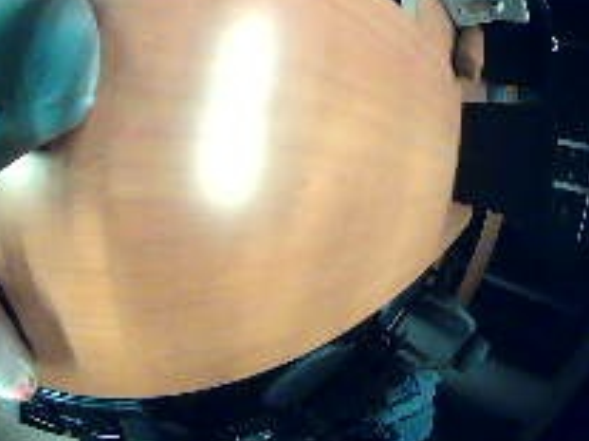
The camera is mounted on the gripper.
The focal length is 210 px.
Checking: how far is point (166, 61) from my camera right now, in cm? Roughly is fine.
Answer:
10 cm
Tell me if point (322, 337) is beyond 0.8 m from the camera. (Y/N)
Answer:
N
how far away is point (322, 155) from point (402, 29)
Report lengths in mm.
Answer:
254 mm
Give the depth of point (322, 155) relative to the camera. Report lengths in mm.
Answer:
206 mm
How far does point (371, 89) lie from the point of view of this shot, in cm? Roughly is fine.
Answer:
22 cm
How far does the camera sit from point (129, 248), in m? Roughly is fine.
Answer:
0.14 m
